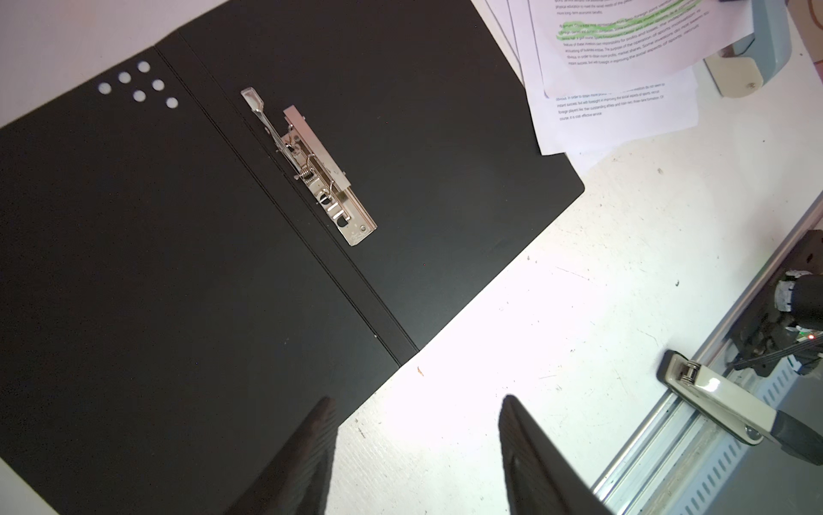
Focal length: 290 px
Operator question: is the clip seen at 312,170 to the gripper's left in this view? Yes
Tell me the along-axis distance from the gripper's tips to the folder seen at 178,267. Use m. About 0.13 m
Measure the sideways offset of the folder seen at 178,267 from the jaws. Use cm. Left 18 cm
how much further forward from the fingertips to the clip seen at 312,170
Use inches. About 7 in
